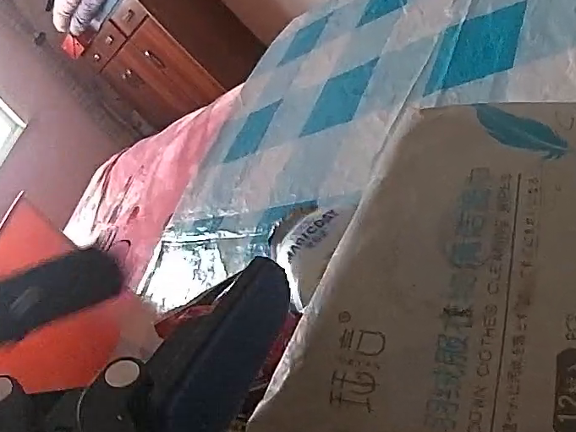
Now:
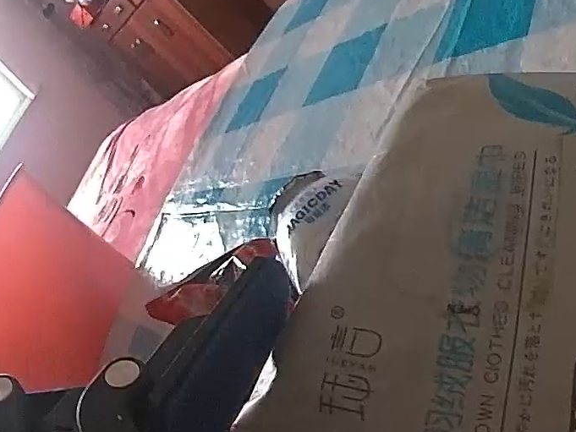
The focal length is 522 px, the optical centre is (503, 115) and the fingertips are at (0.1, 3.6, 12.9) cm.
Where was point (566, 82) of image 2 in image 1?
[546, 111]
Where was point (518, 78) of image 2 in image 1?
[502, 107]
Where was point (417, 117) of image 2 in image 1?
[411, 144]
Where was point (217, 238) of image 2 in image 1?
[219, 264]
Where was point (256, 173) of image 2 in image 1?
[255, 202]
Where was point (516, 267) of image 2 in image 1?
[503, 274]
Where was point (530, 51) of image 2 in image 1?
[514, 82]
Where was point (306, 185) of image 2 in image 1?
[304, 214]
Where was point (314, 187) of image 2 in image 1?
[312, 216]
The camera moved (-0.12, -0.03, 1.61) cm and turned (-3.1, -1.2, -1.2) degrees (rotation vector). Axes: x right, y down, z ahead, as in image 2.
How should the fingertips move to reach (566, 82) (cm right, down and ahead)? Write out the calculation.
Same point in image 1: (546, 111)
Lens distortion: small
Without the rotation = (546, 111) rotated by (3.1, 1.2, 1.2) degrees = (557, 84)
Disparity in x = 557 - 566 = -9 px, too small to triangulate
Depth by eye ~ 14.8 cm
Right of the camera = (x - centre x) * depth / focal length = (566 - 503) * 14.8 / 522 = 1.8 cm
Down from the camera = (y - centre y) * depth / focal length = (82 - 115) * 14.8 / 522 = -0.9 cm
From the fingertips = (right, down, depth) - fingertips = (1.8, -0.9, 14.8) - (0.1, 3.6, 12.9) = (1.7, -4.5, 1.9) cm
Between the fingers? no
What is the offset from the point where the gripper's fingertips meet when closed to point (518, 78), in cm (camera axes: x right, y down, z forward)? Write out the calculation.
Same point in image 1: (502, 107)
Lens distortion: small
Without the rotation = (502, 107) rotated by (3.1, 1.2, 1.2) degrees = (513, 79)
Disparity in x = 513 - 518 = -5 px, too small to triangulate
Depth by eye ~ 15.1 cm
Right of the camera = (x - centre x) * depth / focal length = (518 - 503) * 15.1 / 522 = 0.4 cm
Down from the camera = (y - centre y) * depth / focal length = (78 - 115) * 15.1 / 522 = -1.1 cm
From the fingertips = (right, down, depth) - fingertips = (0.4, -1.1, 15.1) - (0.1, 3.6, 12.9) = (0.3, -4.7, 2.2) cm
Between the fingers? no
